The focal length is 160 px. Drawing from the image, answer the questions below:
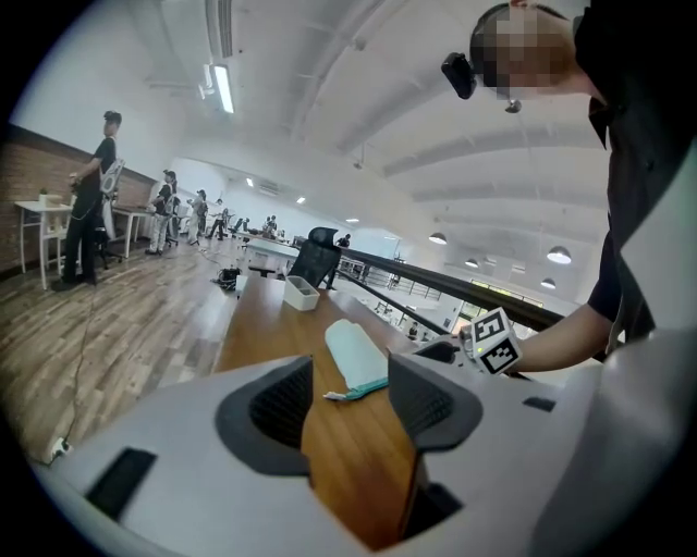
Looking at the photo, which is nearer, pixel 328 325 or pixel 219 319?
pixel 328 325

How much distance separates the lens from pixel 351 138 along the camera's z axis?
309.4cm

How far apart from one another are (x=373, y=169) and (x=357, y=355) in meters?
4.97

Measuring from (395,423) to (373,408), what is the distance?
49 millimetres

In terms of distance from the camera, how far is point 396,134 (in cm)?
265.5

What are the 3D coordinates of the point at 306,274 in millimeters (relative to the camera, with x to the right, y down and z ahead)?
(-356, -8, 1350)

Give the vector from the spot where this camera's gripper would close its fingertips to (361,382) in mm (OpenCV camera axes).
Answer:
(14, 148, 166)

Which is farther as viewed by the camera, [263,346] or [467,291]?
[467,291]

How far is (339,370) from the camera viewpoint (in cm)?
32.7

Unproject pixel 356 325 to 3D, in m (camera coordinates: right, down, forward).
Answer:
(0.020, 0.134, 0.426)

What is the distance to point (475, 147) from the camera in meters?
2.13

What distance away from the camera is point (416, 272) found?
0.78 m

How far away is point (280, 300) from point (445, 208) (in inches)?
213.96

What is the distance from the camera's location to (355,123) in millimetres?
2578

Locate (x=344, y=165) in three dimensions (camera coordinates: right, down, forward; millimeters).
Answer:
(-115, -2880, 3828)

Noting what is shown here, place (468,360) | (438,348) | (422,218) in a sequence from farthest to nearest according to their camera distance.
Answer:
1. (422,218)
2. (438,348)
3. (468,360)

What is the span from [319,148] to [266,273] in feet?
12.33

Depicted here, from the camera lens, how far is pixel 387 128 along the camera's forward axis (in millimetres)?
2486

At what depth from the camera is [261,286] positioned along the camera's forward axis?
2.147ft

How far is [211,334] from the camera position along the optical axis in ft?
3.85

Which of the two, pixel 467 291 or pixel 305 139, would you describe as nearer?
pixel 467 291

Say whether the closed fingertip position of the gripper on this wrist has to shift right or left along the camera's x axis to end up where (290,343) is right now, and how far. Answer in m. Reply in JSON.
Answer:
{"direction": "left", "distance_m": 0.149}

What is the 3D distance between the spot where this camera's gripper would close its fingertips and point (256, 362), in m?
0.27

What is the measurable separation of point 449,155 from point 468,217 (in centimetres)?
241.8

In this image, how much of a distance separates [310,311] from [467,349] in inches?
19.31

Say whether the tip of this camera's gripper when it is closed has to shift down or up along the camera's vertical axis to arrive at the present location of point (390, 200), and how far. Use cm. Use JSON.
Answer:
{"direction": "up", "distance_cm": 232.1}

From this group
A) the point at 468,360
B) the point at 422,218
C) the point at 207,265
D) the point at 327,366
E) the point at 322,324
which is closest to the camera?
the point at 468,360
